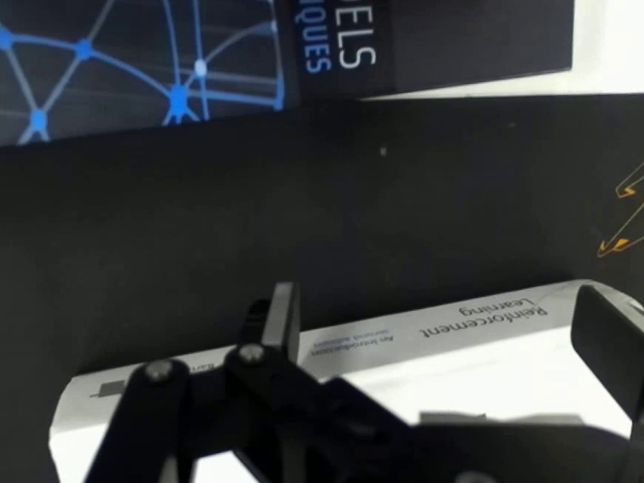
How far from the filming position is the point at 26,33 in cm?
12.4

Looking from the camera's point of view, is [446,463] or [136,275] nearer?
[446,463]

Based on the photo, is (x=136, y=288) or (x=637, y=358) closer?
(x=637, y=358)

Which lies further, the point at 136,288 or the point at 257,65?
the point at 136,288

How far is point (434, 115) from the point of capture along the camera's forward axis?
8.25 inches

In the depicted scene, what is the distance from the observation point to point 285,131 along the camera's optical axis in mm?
195

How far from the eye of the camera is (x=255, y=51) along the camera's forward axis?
0.14 m

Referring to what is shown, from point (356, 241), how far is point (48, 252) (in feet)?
0.39

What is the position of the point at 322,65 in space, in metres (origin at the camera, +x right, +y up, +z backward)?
(0.000, 0.050, -0.145)

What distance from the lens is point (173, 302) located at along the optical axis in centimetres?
20.1

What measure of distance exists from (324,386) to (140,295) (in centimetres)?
12.1

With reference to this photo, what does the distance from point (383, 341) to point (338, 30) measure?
0.12m

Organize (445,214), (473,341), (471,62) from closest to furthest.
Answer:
1. (471,62)
2. (473,341)
3. (445,214)

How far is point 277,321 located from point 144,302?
0.09 metres

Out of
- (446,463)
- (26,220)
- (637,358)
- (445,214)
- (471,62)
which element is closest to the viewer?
(446,463)

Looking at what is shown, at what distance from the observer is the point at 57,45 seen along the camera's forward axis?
0.415 feet

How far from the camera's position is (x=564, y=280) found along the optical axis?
252mm

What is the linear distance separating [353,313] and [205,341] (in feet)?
0.21

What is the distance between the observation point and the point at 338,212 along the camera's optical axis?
0.688ft

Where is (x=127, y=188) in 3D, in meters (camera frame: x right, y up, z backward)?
(-0.070, 0.019, -0.185)

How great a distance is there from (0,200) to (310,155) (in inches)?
4.32

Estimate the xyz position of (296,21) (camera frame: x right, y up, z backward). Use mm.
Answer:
(-7, 61, -140)

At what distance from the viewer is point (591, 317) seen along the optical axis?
0.15m
